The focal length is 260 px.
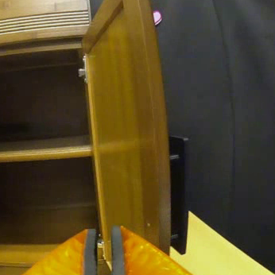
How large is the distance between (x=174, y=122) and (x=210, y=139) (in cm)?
18.6

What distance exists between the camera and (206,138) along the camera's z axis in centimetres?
106.4

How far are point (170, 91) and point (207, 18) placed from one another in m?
0.441

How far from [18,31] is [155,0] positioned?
0.804 metres

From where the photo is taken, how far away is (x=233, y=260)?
1.872 feet

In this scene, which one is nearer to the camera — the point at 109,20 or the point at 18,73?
the point at 109,20

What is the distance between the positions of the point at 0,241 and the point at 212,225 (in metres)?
0.912

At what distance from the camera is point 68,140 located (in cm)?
61.6

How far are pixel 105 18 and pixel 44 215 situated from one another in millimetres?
751

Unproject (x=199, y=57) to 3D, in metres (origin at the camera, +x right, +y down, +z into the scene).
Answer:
(0.280, -0.383, 1.028)

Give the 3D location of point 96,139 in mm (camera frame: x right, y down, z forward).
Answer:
(-73, 4, 450)

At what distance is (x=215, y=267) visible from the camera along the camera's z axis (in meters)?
0.553

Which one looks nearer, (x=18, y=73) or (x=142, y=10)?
(x=142, y=10)

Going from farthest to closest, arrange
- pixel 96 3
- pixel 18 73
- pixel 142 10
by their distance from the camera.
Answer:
1. pixel 96 3
2. pixel 18 73
3. pixel 142 10

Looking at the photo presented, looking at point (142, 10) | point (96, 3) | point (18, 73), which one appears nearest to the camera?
point (142, 10)

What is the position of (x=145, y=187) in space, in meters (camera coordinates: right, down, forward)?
(0.008, 0.050, 0.220)

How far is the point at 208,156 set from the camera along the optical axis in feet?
3.518

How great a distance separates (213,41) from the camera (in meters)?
1.028

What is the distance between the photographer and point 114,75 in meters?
0.282

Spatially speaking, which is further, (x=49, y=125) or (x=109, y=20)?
(x=49, y=125)

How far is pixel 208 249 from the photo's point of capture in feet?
2.137

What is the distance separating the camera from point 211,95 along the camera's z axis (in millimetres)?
1048

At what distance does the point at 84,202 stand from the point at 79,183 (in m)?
0.084
